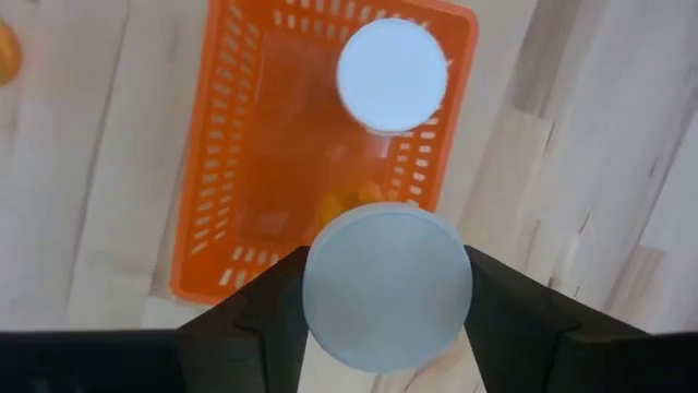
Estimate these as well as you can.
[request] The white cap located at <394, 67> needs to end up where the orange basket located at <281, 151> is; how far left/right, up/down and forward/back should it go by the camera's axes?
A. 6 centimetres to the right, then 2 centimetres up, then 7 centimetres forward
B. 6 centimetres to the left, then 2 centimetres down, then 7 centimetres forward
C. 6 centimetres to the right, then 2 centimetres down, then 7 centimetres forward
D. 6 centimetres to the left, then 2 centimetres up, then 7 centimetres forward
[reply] B. 6 centimetres to the left, then 2 centimetres down, then 7 centimetres forward
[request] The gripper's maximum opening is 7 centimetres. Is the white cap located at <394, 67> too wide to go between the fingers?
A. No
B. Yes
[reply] A. No
